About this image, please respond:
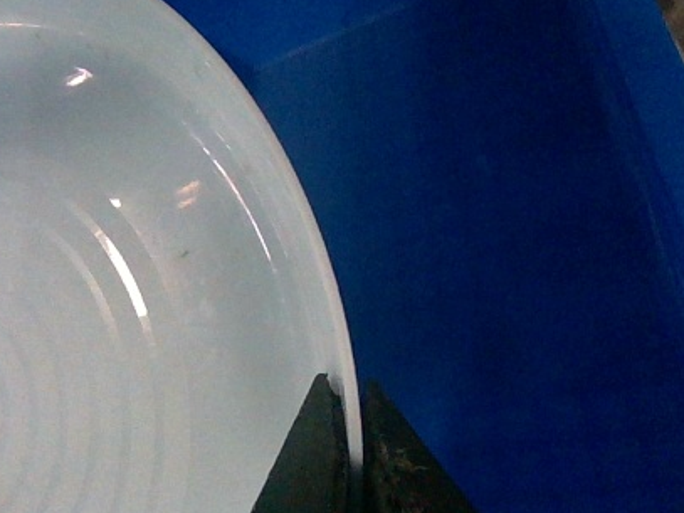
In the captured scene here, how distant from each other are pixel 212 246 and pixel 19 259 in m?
0.046

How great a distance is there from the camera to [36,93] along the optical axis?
0.427 ft

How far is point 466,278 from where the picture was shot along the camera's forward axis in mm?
396

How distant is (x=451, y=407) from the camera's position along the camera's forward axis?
1.205 feet

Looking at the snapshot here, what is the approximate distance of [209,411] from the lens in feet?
0.381

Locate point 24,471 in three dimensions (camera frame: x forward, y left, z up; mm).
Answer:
(126, 61, -42)

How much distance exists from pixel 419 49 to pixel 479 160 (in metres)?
0.110

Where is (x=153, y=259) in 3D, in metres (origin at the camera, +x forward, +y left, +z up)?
(0.121, 0.035, -0.001)

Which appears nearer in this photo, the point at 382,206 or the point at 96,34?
the point at 96,34

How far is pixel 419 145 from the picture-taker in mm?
454

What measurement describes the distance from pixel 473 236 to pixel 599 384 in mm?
110

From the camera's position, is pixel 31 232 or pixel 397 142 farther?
pixel 397 142

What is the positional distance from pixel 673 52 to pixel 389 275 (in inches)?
9.31

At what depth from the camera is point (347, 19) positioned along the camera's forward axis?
51.7 cm

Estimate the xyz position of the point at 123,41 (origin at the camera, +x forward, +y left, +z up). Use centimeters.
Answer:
(11.7, 3.9, 3.8)

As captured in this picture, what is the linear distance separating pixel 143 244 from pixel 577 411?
273mm

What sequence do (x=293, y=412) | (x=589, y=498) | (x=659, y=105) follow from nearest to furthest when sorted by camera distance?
(x=293, y=412)
(x=659, y=105)
(x=589, y=498)

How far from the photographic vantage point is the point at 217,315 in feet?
0.381

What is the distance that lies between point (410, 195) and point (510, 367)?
0.428 ft

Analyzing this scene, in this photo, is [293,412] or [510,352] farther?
[510,352]

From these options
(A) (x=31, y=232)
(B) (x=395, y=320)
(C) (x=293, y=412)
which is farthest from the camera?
(B) (x=395, y=320)

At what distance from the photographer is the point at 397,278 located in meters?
0.414

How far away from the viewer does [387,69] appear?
1.618ft
